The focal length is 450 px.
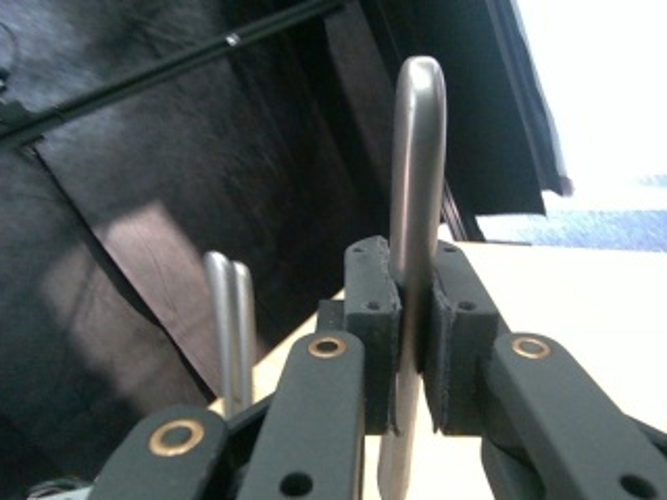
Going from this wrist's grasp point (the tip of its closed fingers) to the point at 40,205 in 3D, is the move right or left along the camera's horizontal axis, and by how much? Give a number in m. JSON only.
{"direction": "left", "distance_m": 0.687}

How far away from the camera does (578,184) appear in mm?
1854

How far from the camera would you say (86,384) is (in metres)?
1.163

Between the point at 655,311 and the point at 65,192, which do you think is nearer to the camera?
the point at 655,311

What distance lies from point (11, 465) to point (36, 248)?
1.655 feet

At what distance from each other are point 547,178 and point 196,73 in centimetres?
149.2

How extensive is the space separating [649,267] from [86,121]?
1.174m

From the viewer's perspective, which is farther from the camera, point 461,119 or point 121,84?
point 461,119

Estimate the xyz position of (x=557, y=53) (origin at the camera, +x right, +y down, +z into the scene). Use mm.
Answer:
(844, -742, 1644)

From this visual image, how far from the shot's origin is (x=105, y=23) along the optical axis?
1.108 meters

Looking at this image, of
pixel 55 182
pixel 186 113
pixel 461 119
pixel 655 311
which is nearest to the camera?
pixel 655 311

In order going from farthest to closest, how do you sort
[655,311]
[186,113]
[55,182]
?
[186,113], [55,182], [655,311]

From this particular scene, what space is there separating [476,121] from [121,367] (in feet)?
3.967

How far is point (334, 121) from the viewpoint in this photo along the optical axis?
1.480m

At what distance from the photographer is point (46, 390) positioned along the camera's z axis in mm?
1115

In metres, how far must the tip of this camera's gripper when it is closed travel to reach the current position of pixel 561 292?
0.394

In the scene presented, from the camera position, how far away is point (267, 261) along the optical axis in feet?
4.573

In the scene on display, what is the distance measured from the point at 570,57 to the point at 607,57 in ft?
0.447

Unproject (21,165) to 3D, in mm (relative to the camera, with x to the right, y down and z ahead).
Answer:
(-696, -190, 1055)

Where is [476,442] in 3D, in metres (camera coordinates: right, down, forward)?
(0.110, 0.149, 0.342)

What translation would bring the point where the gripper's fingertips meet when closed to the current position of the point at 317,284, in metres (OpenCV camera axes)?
(-0.064, 0.107, 1.394)

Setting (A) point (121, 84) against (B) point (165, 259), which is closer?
(A) point (121, 84)

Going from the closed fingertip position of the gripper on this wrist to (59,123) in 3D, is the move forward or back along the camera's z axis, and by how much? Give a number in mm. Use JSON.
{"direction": "forward", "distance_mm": 957}

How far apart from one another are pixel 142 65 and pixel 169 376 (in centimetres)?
81.9

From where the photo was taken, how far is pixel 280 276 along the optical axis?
1423 millimetres

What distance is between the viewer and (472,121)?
4.464 feet

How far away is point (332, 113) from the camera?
147.4 cm
